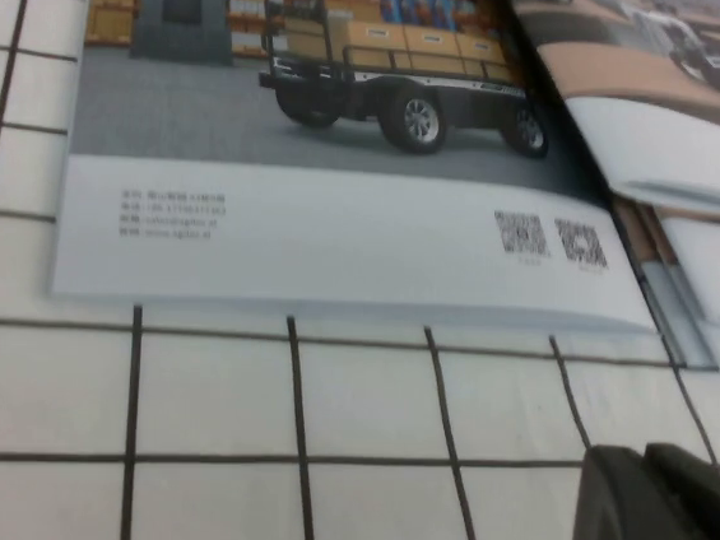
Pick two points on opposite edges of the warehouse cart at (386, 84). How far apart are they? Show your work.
Physical size ≈ 12.4 cm
Opposite edges: (263, 41), (547, 140)
Apparent size = √((547 − 263)² + (140 − 41)²) = 301 px
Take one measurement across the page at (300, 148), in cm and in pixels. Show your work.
Physical size ≈ 19.8 cm
Opposite edges: (71, 136), (575, 164)
Apparent size = √((575 − 71)² + (164 − 136)²) = 505 px
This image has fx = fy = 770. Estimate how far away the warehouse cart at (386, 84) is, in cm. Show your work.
Depth = focal length × physical size / apparent size = 770 × 12.4 / 301 = 31.7 cm
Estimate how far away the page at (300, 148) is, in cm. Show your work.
Depth = focal length × physical size / apparent size = 770 × 19.8 / 505 = 30.2 cm
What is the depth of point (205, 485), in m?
0.213
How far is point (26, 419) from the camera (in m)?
0.211
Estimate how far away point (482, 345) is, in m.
0.267
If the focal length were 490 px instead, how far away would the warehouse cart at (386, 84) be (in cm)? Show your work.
Depth = focal length × physical size / apparent size = 490 × 12.4 / 301 = 20.2 cm
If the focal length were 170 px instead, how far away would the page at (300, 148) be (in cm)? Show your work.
Depth = focal length × physical size / apparent size = 170 × 19.8 / 505 = 6.7 cm
